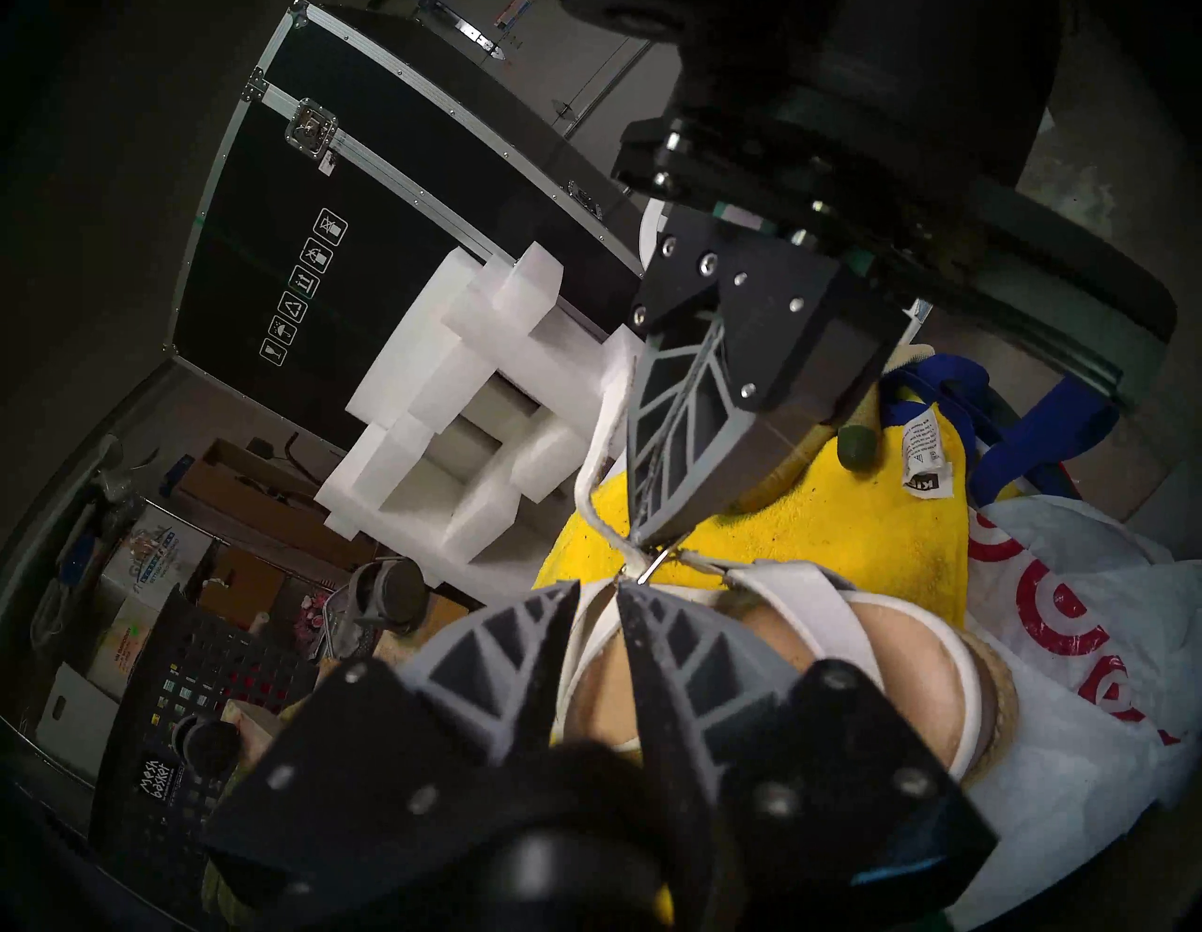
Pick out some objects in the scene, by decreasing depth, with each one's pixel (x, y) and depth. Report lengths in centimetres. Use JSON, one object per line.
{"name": "brown cardboard box", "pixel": [274, 502], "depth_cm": 245.3}
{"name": "brown cardboard box", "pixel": [297, 563], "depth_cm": 219.5}
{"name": "brown cardboard box", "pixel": [239, 586], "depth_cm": 174.4}
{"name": "blue strap", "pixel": [926, 378], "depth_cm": 24.5}
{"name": "yellow bag", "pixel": [868, 530], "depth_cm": 21.1}

